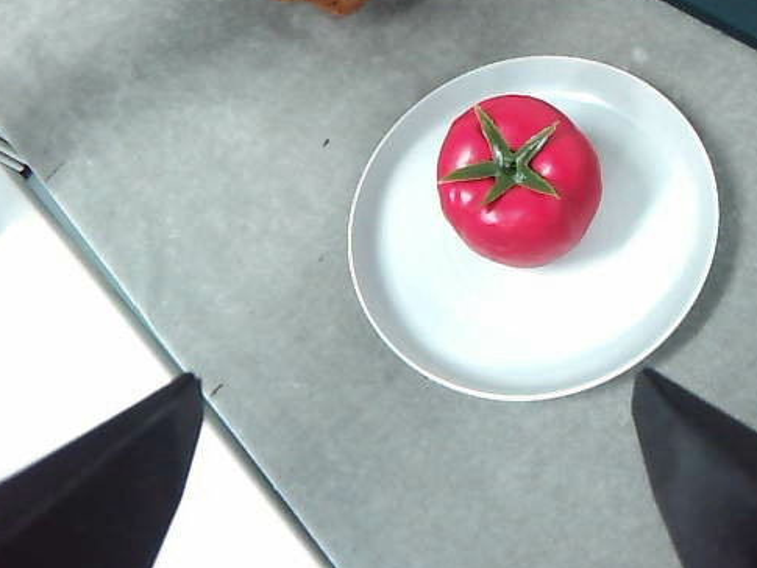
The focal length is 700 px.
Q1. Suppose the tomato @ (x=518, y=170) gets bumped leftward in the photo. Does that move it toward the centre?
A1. yes

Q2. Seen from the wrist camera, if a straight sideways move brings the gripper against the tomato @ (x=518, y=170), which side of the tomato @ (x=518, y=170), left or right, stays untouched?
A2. right

